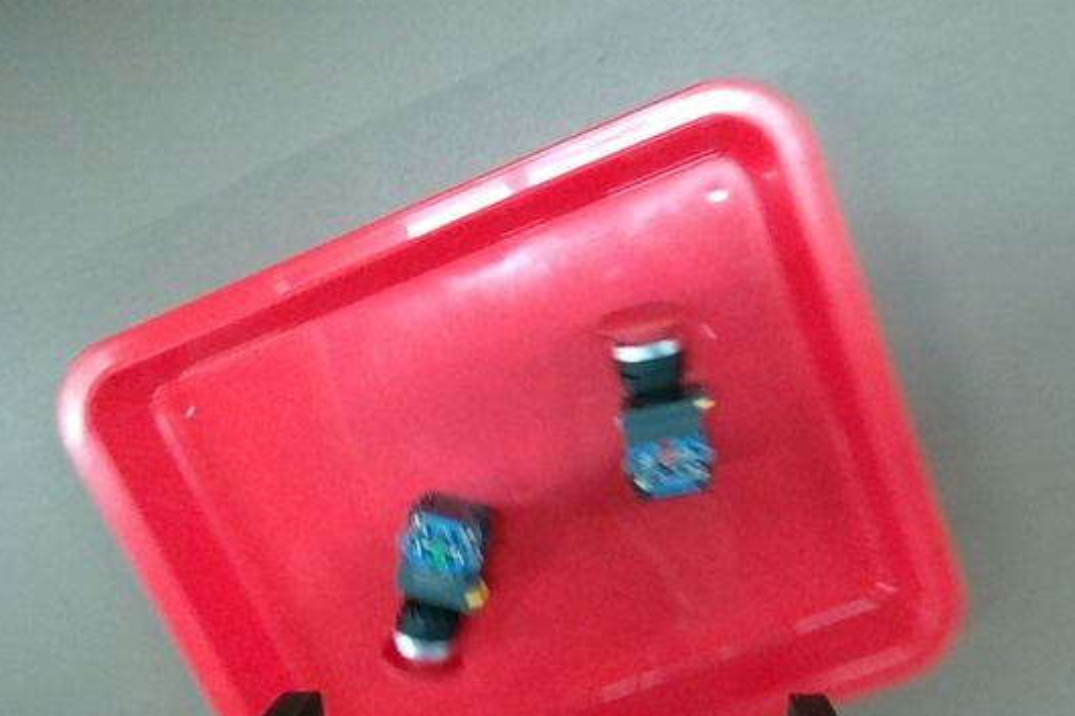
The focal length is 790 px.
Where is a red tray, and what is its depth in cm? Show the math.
Location: (258, 435)
Opposite edges: (178, 640), (883, 347)
Apparent size = √((883 − 178)² + (640 − 347)²) = 763 px
Real size ≈ 33.0 cm
Distance from the camera = focal length × real size / apparent size = 790 × 33.0 / 763 = 34.2 cm
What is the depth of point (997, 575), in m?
0.361
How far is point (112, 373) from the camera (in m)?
0.321
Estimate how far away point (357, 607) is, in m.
0.374
